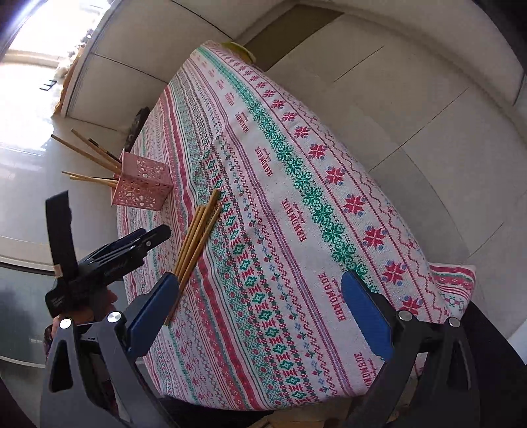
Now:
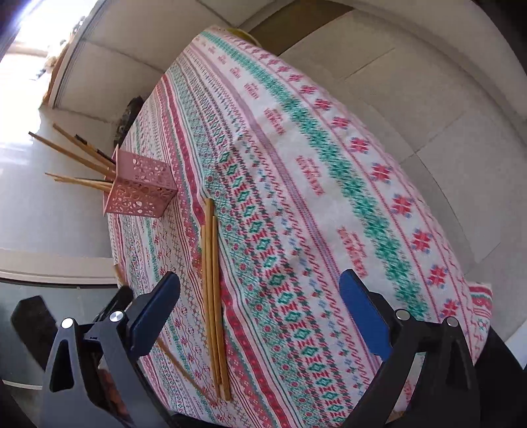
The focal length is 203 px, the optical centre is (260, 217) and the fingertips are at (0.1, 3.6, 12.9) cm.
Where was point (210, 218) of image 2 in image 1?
[195, 205]
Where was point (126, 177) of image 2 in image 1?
[129, 174]
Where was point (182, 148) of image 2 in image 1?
[178, 151]
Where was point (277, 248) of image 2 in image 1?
[239, 222]
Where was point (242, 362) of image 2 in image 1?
[215, 331]
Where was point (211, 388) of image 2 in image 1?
[193, 364]
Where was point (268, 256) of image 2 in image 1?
[233, 230]
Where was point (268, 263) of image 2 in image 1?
[233, 235]
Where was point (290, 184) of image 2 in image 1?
[250, 170]
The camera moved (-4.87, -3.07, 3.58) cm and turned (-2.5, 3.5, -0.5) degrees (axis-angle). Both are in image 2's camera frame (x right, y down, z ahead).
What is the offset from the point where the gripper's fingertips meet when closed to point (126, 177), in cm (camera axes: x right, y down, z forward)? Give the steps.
Match in image 1: (129, 174)
Lens distortion: too large to triangulate
Estimated depth ≈ 21.4 cm
Right of the camera ≈ -17.0 cm
Down from the camera ≈ -5.0 cm
Offset = (right, down, depth) − fingertips = (-17.0, -5.0, 21.4) − (0.1, 3.6, 12.9) = (-17.1, -8.6, 8.5) cm
Between the fingers? no
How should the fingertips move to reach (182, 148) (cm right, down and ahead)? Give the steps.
Match in image 1: (178, 151)
Lens distortion: too large to triangulate
Estimated depth ≈ 29.1 cm
Right of the camera ≈ -12.2 cm
Down from the camera ≈ -10.8 cm
Offset = (right, down, depth) − fingertips = (-12.2, -10.8, 29.1) − (0.1, 3.6, 12.9) = (-12.3, -14.4, 16.2) cm
Between the fingers? no
